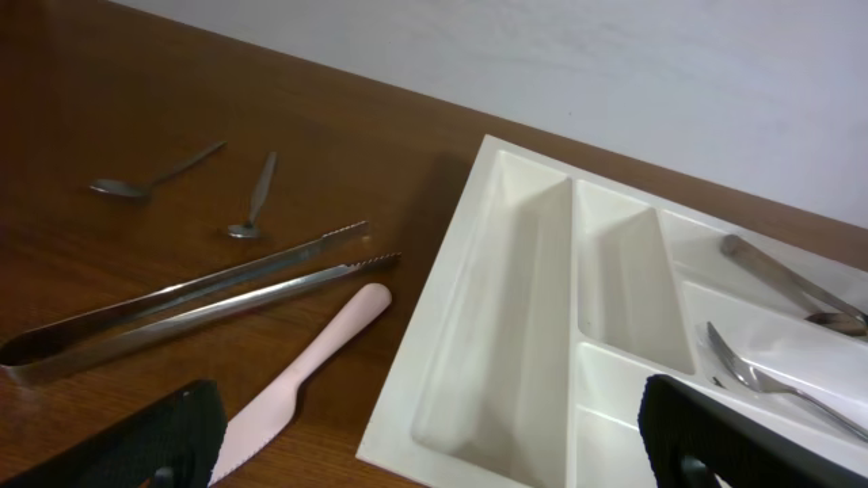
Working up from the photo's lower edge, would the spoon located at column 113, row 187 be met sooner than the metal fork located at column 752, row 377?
no
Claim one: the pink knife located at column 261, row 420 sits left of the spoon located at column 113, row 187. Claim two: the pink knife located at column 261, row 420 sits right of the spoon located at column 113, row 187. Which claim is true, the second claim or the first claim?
the second claim
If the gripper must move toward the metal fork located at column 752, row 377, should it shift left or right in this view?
right
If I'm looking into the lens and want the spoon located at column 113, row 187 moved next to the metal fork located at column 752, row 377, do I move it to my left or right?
left
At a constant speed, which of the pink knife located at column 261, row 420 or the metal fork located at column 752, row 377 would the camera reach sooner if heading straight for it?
the pink knife
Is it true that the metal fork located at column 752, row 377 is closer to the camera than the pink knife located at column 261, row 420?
no
